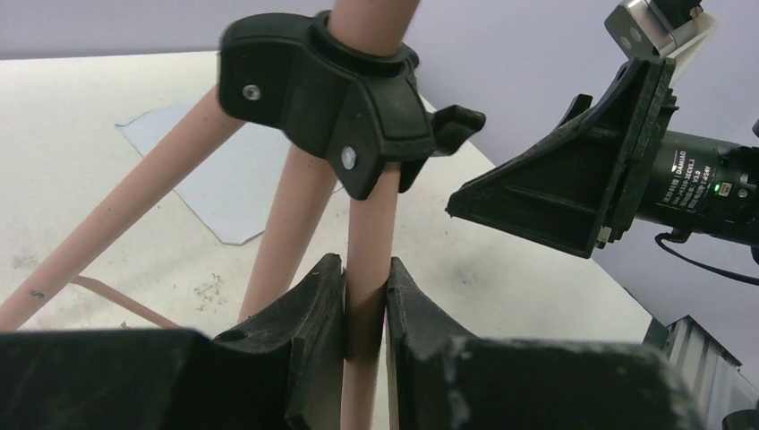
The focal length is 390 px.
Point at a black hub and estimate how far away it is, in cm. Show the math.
Location: (332, 99)
Edges: (231, 23), (430, 155)
Span in the image = sqrt((430 - 231)**2 + (155 - 23)**2) = 239 px
Physical span ~ 6.5 cm
Depth = focal length * physical span / span in the image = 390 * 6.5 / 239 = 10.6 cm
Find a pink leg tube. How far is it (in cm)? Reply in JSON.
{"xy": [367, 225], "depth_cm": 11.2}
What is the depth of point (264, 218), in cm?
41.8
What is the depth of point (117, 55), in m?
0.486
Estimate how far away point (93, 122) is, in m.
0.408
